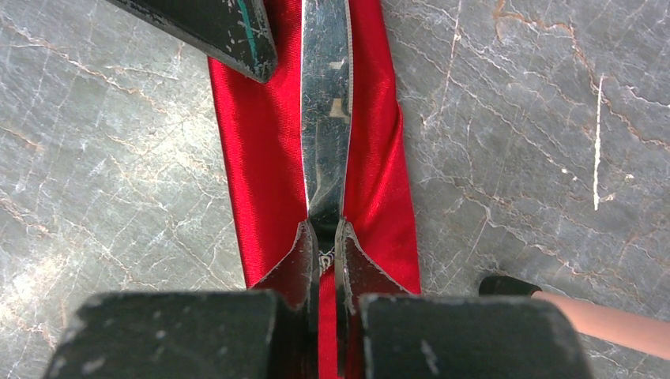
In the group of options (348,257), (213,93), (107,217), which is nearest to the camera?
(348,257)

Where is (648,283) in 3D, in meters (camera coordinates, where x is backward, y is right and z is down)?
(-0.187, 0.173, 0.051)

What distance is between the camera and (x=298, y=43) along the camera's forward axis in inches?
6.31

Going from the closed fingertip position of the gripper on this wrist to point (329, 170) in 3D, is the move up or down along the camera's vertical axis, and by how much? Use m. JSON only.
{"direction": "up", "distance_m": 0.025}

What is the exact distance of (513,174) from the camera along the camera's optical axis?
17.8 cm

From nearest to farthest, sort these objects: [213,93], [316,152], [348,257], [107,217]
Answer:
[348,257], [316,152], [213,93], [107,217]

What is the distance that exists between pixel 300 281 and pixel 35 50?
7.40 inches

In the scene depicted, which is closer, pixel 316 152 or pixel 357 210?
pixel 316 152

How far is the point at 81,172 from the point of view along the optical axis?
0.177m

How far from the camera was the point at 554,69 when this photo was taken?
0.170 meters

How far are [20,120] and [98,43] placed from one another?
2.26 inches

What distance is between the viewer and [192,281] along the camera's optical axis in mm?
186

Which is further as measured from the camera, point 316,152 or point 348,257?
point 316,152

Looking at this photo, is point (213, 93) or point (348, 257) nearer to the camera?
point (348, 257)

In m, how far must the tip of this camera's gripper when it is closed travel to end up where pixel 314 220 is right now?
0.013

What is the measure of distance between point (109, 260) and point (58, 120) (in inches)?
3.05

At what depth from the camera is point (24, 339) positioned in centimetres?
19.1

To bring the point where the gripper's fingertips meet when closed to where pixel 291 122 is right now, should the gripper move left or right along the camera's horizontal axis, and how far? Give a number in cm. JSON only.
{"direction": "left", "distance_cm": 1.8}

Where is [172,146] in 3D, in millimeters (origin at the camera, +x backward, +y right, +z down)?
(-176, -83, -23)

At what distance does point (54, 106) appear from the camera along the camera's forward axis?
173 mm

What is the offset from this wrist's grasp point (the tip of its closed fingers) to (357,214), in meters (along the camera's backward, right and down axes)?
(-0.017, 0.013, -0.005)

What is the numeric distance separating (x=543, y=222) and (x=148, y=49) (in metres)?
0.223

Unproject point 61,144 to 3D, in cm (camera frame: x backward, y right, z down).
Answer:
(-17.5, -14.1, -2.4)

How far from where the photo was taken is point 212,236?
18.2 centimetres

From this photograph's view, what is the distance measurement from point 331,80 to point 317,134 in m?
0.021

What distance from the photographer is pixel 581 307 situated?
14.5 cm

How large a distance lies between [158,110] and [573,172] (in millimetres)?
217
